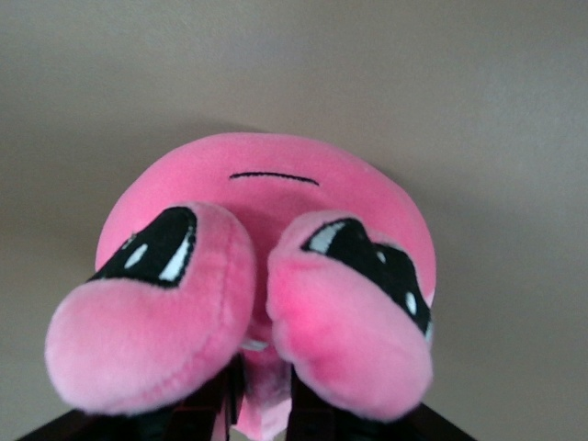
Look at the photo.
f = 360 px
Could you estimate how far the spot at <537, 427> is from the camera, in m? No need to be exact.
Estimated at 0.29 metres.
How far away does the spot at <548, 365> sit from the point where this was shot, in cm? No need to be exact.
27 centimetres or so.
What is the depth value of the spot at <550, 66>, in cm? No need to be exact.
Depth: 20 centimetres.
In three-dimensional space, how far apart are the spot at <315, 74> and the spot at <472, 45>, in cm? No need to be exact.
About 9 centimetres apart.
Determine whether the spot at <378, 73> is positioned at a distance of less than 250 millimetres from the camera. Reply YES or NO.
YES
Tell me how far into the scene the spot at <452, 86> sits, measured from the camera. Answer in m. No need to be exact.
Maybe 0.20 metres.
